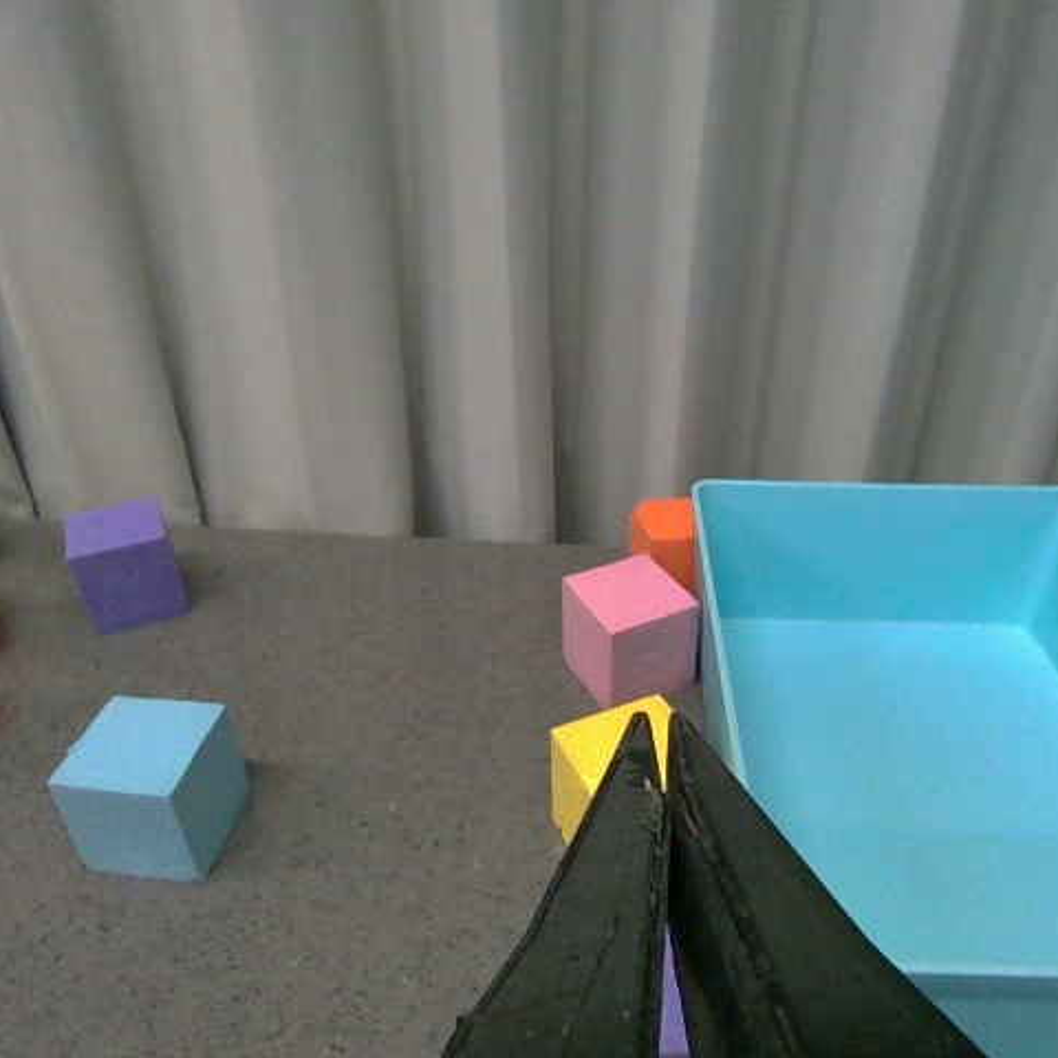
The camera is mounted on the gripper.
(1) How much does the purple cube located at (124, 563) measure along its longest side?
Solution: My estimate is 82 mm.
